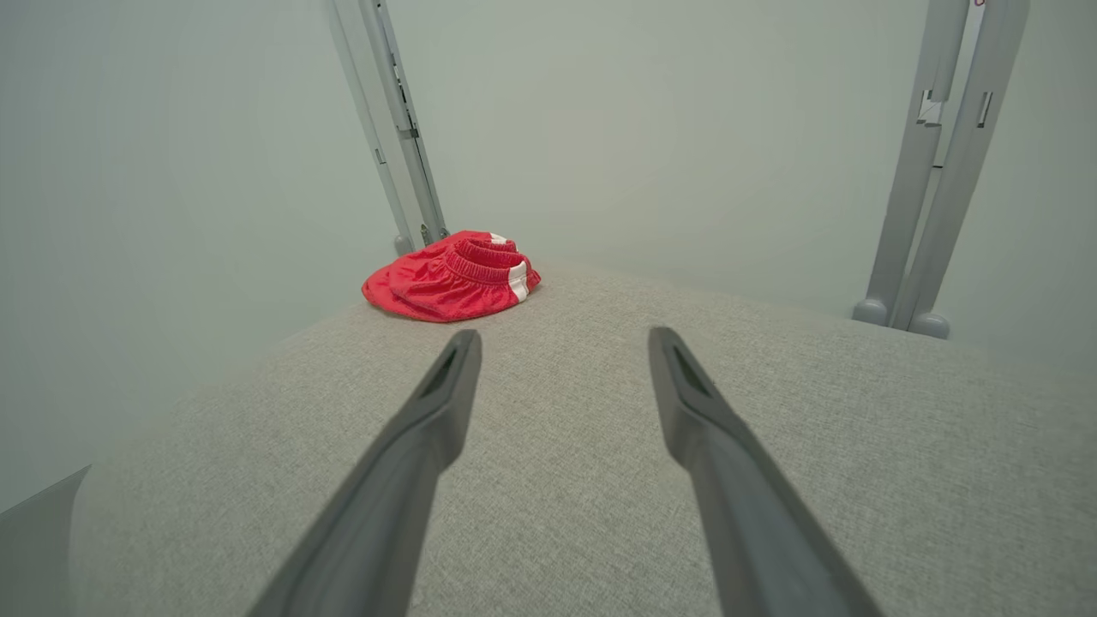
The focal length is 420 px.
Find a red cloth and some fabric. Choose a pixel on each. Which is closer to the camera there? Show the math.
Red cloth: at (463, 279), depth: about 40.9 cm
Fabric: at (927, 438), depth: about 21.9 cm
Comparison: 21.9 < 40.9
Answer: fabric
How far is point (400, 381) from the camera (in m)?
0.34
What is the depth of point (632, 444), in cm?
24.6
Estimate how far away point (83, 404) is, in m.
0.73
